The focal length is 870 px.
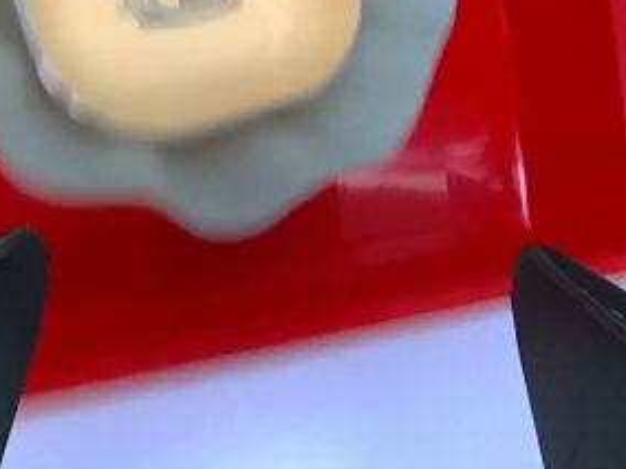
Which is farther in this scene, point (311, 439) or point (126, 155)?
point (311, 439)

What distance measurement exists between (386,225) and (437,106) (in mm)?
68

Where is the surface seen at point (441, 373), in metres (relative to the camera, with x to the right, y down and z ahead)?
(0.066, 0.070, 0.451)

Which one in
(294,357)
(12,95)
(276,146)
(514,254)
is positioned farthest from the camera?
(514,254)

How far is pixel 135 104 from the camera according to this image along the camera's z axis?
1.082 ft

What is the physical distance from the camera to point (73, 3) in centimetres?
32.5

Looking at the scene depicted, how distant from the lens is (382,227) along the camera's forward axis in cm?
43.0

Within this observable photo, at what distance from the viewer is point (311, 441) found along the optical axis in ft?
1.379

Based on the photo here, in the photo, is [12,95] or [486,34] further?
[486,34]

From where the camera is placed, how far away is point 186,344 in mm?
317

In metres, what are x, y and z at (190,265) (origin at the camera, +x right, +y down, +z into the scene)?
(-0.055, 0.013, 0.389)

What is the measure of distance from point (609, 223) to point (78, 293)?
24.9 centimetres

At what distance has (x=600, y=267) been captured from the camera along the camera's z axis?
15.77 inches

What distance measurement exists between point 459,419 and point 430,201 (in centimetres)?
11.4

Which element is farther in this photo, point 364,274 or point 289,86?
point 364,274

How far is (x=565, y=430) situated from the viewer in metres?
0.121

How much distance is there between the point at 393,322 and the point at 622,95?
0.519 ft

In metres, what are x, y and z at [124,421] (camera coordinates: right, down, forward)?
(-0.081, 0.080, 0.381)

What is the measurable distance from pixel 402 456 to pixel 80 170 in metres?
0.227

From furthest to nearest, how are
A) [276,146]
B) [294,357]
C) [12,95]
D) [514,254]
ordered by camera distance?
[514,254] → [294,357] → [276,146] → [12,95]

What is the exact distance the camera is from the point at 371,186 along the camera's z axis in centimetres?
42.7

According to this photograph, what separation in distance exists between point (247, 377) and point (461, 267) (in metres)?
0.112

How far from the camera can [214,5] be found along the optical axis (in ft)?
1.192
